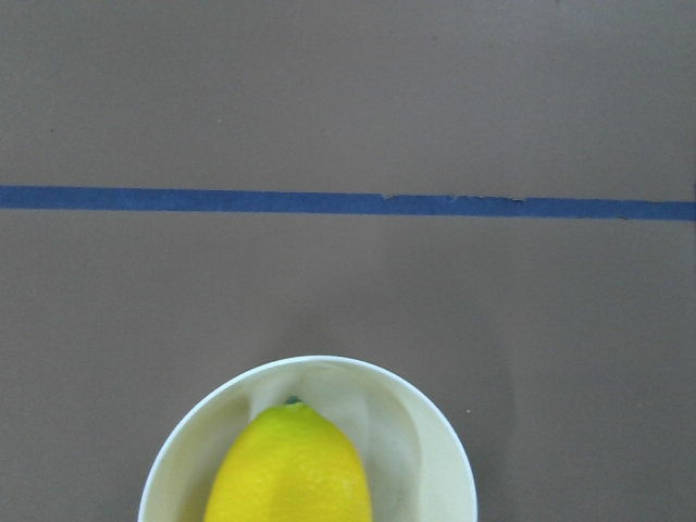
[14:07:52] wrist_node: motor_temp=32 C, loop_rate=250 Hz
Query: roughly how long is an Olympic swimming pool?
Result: 50 metres
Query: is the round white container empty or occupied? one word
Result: Occupied
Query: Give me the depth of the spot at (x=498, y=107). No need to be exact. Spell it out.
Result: ten inches
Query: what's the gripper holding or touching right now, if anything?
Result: nothing visible, no gripper in view
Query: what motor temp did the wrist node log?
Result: The wrist node logged a motor temp of 32 C.
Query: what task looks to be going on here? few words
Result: maybe picking or placing a yellow fruit
